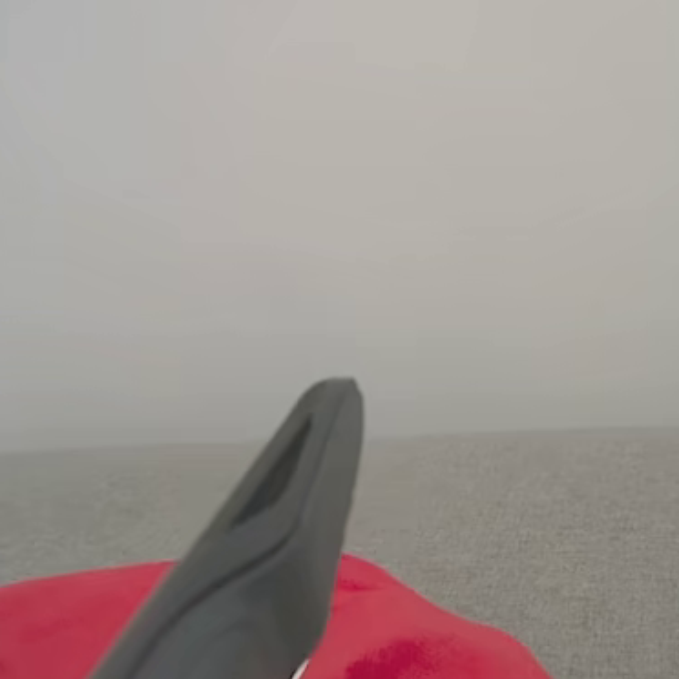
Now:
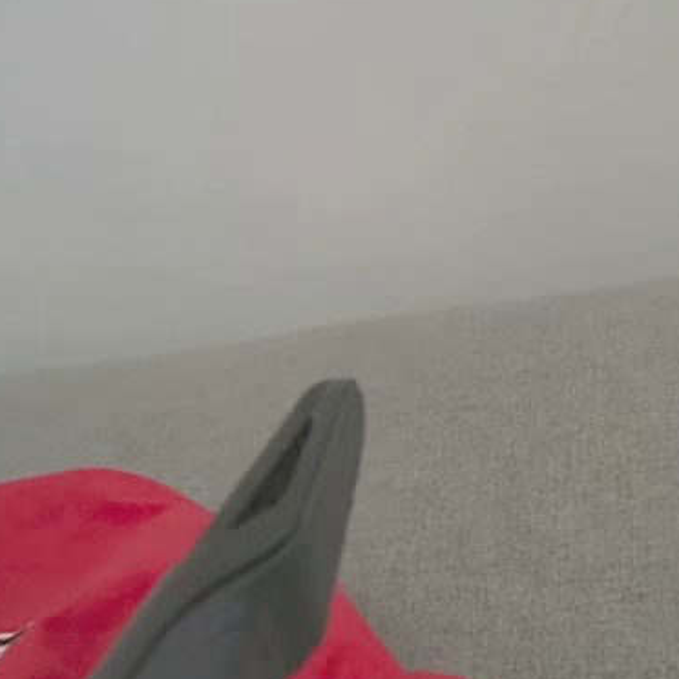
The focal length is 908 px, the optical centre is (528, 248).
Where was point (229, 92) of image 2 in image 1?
[408, 208]
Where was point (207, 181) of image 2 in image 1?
[377, 283]
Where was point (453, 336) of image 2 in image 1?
[607, 458]
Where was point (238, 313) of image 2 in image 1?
[387, 403]
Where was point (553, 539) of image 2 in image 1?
out of view
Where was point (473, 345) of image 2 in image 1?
[627, 470]
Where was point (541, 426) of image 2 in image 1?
out of view
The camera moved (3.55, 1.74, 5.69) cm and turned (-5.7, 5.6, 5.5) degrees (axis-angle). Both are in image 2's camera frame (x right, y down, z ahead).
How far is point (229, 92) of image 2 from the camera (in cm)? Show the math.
Match in image 1: (408, 208)
Lens distortion: small
Without the rotation = (408, 208) rotated by (5.7, -5.6, -5.5) degrees = (307, 132)
Shift in x = 307 - 229 = 78 px
Pixels from centre = 307 - 528 = -221 px
Depth = (focal length × move right - pixels from centre × move ahead) / shift = (908 × 3.55 - (-221) × 5.69) / 78 = (3223.4 - (-1257.49)) / 78 = 4480.89 / 78 = 57.4 cm
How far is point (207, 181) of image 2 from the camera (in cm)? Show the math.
Match in image 1: (377, 283)
Lens distortion: small
Without the rotation = (377, 283) rotated by (5.7, -5.6, -5.5) degrees = (284, 211)
Shift in x = 284 - 207 = 77 px
Pixels from centre = 284 - 528 = -244 px
Depth = (focal length × move right - pixels from centre × move ahead) / shift = (908 × 3.55 - (-244) × 5.69) / 77 = (3223.4 - (-1388.36)) / 77 = 4611.76 / 77 = 59.9 cm
